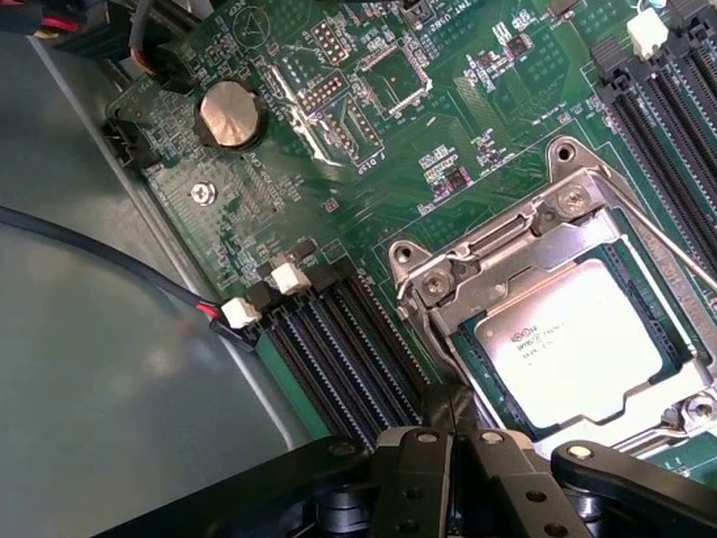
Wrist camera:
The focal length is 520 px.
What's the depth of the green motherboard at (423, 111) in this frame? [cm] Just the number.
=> 15.3
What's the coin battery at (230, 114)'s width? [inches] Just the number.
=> 0.7
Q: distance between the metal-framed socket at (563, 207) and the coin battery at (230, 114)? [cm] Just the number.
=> 10.4
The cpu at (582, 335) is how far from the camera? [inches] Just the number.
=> 5.7
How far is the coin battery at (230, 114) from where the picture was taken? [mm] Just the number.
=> 160
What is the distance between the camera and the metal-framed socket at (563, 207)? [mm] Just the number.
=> 143
